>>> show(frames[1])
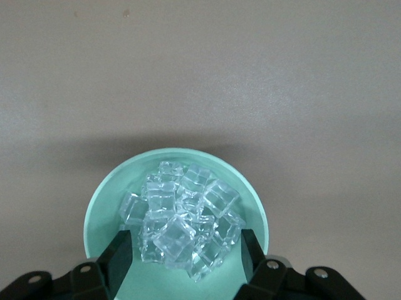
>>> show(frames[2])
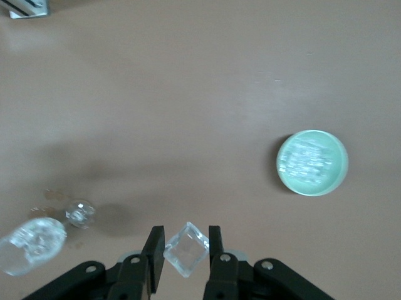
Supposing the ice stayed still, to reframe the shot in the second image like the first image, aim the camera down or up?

down

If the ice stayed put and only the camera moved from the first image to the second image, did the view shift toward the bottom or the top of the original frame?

the top

